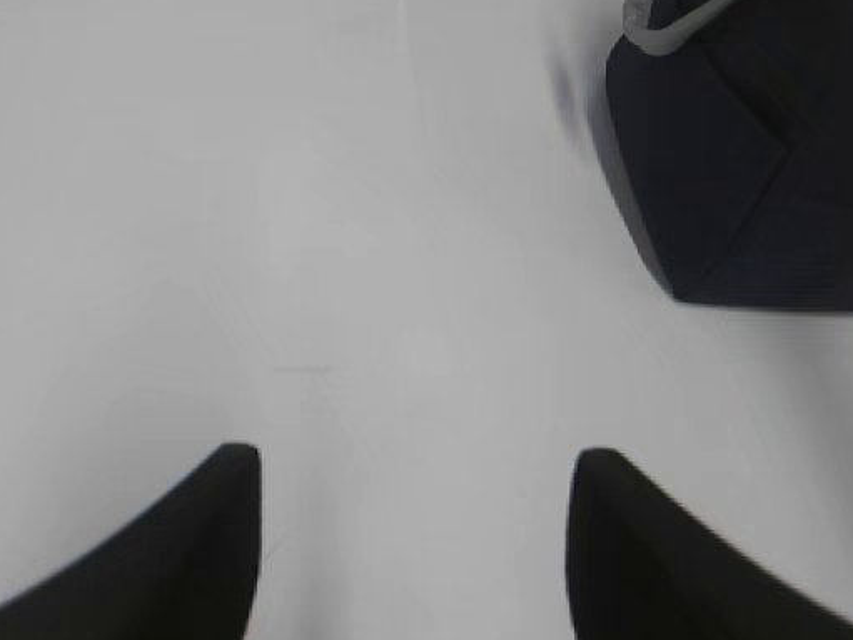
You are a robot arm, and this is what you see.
(1) wrist view, how much up or down to line the jaws with the bag at (777, 79), in mm? Roughly is fine.
Solution: The gripper's vertical error to the bag at (777, 79), expressed in its own frame, is 32 mm up.
(2) how much left or right till im lined up with the bag at (777, 79)
Measure in mm. Roughly is fine.
Solution: The arm's lateral step to align the jaws with the bag at (777, 79) is 180 mm to the right.
(3) From the fingertips, how would one move along the gripper's axes to arrive at the grey strap handle at (665, 40), in mm? Roughly is fine.
Solution: Measured from the fingertips in the gripper frame, the grey strap handle at (665, 40) lies 145 mm to the right, 46 mm up and 406 mm forward.
